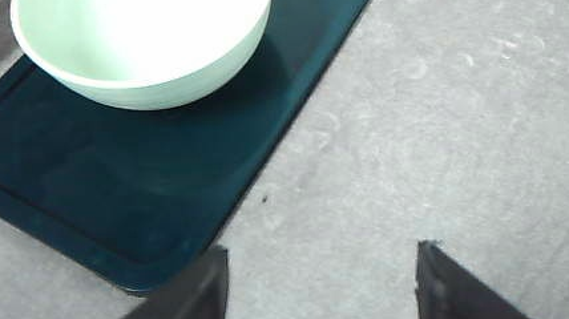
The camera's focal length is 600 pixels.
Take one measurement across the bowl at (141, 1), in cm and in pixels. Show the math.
Real size ≈ 12.9 cm
Opposite edges: (11, 3), (269, 3)
Size in pixels = 269 - 11 = 258 px
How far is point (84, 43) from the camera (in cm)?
33.6
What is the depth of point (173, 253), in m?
0.29
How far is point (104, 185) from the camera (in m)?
0.31
